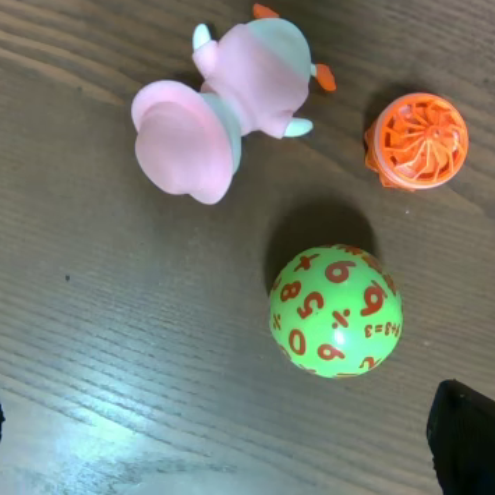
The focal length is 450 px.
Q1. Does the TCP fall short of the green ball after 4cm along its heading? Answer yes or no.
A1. yes

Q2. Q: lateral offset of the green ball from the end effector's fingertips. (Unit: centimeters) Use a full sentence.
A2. The side-to-side move that centers the gripper on the green ball is 5.8cm to the right.

